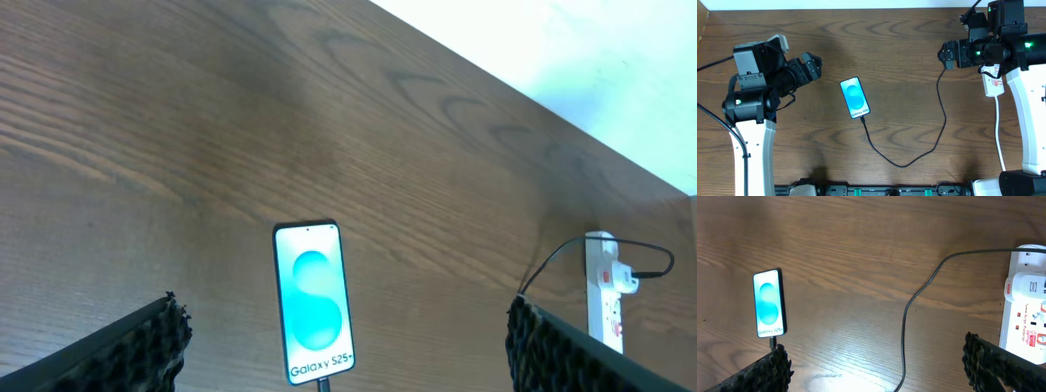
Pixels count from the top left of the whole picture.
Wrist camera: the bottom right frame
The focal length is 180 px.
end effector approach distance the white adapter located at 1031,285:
18.3 centimeters
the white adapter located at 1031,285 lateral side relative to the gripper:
right
